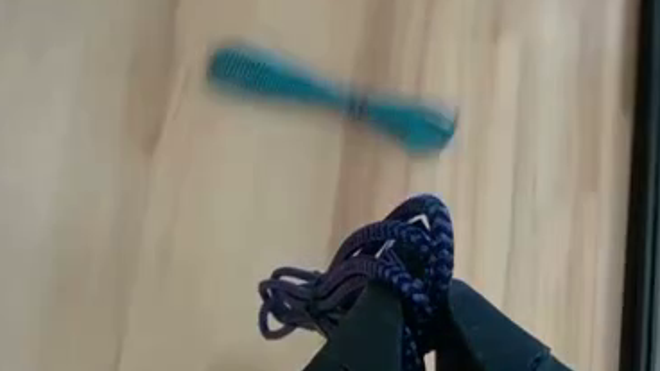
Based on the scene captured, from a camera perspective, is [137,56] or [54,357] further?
[137,56]

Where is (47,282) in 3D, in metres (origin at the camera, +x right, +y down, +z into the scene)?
(-0.140, 0.048, 0.295)

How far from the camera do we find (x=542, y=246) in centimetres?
44.1

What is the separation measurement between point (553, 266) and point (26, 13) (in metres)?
0.388

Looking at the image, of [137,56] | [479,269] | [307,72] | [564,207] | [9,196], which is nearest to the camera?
[9,196]

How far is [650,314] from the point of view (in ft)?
1.534

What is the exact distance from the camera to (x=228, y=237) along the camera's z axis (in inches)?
13.23

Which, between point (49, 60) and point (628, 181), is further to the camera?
point (628, 181)

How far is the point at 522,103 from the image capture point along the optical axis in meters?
0.444

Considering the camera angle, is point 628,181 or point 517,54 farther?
point 628,181

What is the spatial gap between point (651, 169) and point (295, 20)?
33.3cm

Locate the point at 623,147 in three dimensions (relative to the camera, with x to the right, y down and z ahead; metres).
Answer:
(0.256, -0.033, 0.492)

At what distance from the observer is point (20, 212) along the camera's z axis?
293mm

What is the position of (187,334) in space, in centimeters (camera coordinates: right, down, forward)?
(-7.8, 8.2, 32.1)

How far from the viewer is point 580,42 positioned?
0.479m

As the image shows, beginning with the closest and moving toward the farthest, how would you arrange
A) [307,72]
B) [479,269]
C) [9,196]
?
[9,196], [307,72], [479,269]

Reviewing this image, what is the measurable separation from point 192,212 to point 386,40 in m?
0.174

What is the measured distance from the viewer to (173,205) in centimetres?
32.5

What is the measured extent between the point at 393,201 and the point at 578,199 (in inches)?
7.00

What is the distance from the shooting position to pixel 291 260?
351 millimetres

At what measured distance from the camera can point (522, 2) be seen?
1.488ft

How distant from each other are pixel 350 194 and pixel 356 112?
54mm

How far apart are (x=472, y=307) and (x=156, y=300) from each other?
0.844 ft
